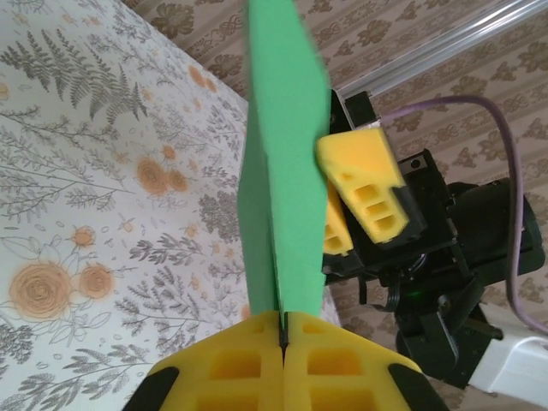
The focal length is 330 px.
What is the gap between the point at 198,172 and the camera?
0.464m

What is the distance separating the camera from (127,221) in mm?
324

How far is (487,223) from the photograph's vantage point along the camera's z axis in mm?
236

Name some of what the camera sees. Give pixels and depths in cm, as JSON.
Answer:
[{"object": "folded green paper", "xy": [278, 171], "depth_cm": 12.2}]

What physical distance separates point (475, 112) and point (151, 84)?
0.638 m

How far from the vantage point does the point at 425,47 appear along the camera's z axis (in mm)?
736

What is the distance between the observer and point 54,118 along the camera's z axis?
0.294m

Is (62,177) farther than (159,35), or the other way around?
(159,35)

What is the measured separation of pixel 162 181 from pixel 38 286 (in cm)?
18.2

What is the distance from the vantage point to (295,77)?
0.134 metres

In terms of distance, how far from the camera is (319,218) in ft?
0.461

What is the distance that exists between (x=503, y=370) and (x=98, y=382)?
0.309 meters

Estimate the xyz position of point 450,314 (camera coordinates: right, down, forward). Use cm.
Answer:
(13.3, 8.3, 25.4)

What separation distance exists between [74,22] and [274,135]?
36.7cm

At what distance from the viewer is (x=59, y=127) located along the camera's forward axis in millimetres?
295

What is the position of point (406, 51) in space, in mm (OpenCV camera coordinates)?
(293, -349, 749)

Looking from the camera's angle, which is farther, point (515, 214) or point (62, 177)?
point (62, 177)

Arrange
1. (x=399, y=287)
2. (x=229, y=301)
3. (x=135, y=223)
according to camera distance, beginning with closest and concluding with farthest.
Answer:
(x=399, y=287), (x=135, y=223), (x=229, y=301)
